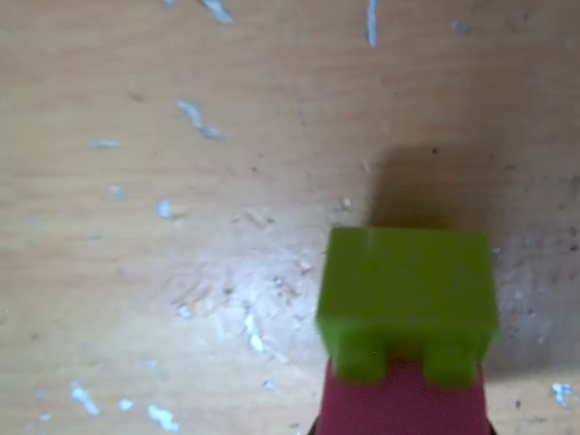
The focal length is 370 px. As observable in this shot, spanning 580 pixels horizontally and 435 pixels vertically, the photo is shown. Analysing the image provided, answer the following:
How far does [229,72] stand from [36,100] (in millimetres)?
46

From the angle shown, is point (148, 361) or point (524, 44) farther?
point (148, 361)

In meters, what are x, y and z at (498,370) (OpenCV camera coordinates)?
(0.057, 0.040, 0.091)

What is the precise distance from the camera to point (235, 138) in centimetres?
9.1

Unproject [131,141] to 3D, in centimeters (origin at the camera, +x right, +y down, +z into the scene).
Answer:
(-3.5, -1.7, 9.9)

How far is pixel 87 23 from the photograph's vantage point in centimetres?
9.2

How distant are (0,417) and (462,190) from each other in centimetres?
16.0

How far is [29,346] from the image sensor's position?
132 mm

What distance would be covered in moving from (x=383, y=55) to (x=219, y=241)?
5.8 cm

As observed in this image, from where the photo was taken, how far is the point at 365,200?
0.086m

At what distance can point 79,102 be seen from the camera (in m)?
0.099

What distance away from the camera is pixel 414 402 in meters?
0.068

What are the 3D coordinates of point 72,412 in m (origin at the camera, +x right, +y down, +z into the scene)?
(-0.065, 0.058, 0.138)

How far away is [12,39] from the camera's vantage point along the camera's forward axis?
0.099m

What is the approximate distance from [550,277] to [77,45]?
0.390 ft

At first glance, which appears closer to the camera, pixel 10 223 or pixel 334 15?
pixel 334 15

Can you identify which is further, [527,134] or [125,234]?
[125,234]

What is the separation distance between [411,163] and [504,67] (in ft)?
0.088

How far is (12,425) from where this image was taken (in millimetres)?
147

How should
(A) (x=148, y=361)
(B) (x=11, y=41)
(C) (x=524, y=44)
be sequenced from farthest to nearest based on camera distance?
(A) (x=148, y=361), (B) (x=11, y=41), (C) (x=524, y=44)

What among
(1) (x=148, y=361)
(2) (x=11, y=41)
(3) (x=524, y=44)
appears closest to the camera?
(3) (x=524, y=44)

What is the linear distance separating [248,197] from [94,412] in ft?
0.293

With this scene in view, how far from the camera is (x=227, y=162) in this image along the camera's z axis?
0.307 ft
